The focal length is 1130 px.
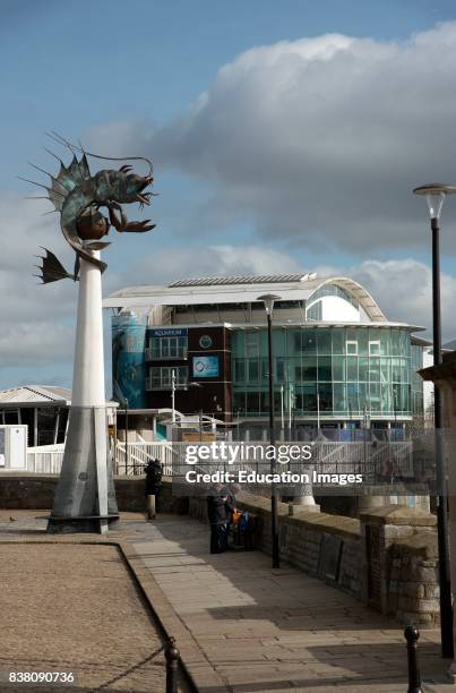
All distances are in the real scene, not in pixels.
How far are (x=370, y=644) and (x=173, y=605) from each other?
13.6 ft

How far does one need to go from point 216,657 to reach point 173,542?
13.5 meters

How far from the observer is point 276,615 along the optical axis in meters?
13.4

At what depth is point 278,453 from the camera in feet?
143

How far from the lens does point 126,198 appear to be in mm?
27266

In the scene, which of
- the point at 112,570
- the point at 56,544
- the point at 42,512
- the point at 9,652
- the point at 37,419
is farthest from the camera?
the point at 37,419

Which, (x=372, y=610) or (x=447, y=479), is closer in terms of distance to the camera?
(x=447, y=479)

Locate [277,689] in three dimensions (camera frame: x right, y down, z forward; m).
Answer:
(0.41, 2.84, 9.37)

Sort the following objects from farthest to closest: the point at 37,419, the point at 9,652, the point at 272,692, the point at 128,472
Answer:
1. the point at 37,419
2. the point at 128,472
3. the point at 9,652
4. the point at 272,692

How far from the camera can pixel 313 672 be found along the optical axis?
10.0 m

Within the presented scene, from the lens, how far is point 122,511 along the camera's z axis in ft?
116

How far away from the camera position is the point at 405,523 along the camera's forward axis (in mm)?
12680

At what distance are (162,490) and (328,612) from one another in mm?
21685

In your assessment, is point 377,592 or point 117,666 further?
point 377,592

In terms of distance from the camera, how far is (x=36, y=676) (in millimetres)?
10000

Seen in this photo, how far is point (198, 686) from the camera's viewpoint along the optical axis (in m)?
9.55

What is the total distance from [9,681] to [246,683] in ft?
6.73

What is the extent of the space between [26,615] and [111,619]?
1.16 meters

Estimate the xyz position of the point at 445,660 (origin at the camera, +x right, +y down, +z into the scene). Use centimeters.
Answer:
(197, 285, 1026)

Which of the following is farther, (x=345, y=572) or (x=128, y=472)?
(x=128, y=472)

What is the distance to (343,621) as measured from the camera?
41.6ft

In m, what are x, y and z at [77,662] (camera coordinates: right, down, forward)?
(-1.43, 3.01, 10.77)

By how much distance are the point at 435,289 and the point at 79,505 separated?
16.8 metres
